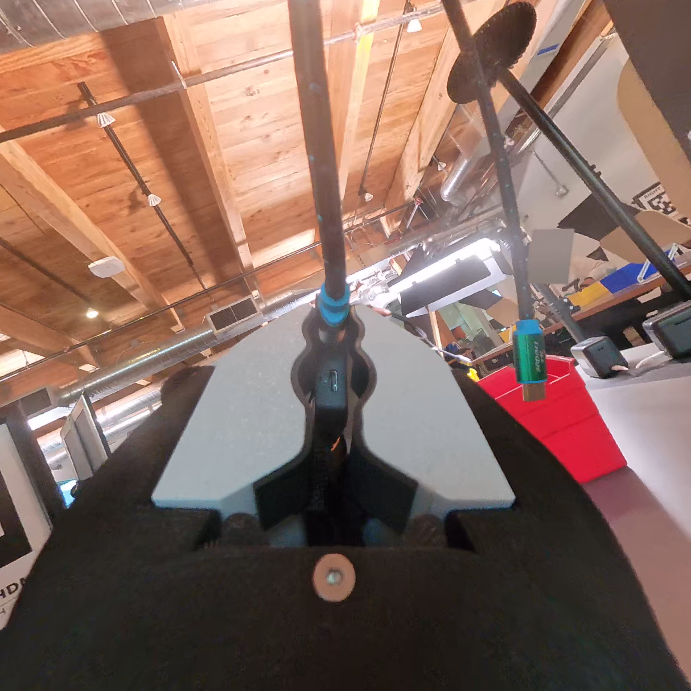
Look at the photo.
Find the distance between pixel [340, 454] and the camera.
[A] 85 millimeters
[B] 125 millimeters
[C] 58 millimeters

[B] 125 millimeters

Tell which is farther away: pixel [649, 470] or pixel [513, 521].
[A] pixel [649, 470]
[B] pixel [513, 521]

[A] pixel [649, 470]

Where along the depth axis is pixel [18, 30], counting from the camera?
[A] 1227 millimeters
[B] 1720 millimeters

[A] 1227 millimeters

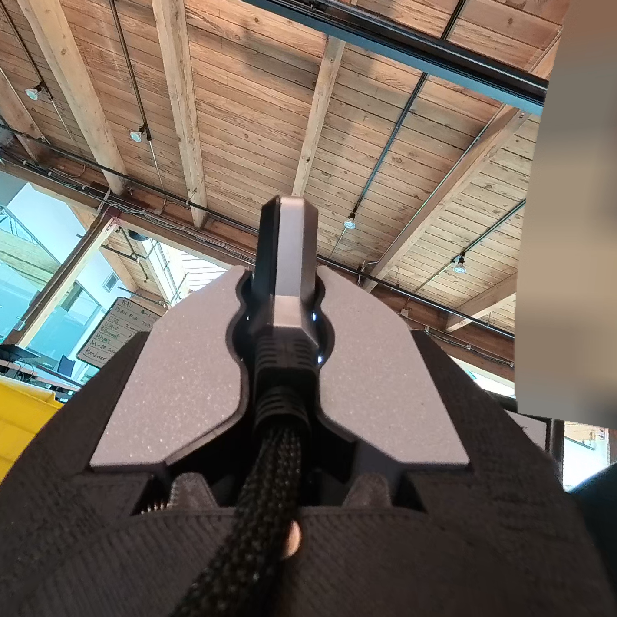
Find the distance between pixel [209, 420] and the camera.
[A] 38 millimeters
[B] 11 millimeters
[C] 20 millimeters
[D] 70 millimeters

[D] 70 millimeters

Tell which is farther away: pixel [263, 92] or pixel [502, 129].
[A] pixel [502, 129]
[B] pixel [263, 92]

[B] pixel [263, 92]

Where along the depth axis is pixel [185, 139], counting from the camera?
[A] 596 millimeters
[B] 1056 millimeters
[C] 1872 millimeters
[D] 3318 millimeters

[D] 3318 millimeters

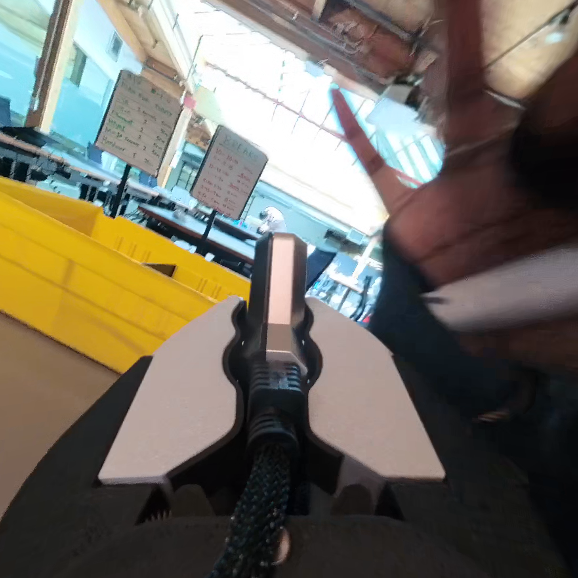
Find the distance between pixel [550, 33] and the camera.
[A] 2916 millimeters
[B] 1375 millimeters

[A] 2916 millimeters

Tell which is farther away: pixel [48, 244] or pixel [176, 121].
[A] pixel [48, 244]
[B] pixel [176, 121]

[B] pixel [176, 121]

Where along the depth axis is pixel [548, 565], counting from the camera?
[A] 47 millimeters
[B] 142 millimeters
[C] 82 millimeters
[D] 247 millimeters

[A] 47 millimeters

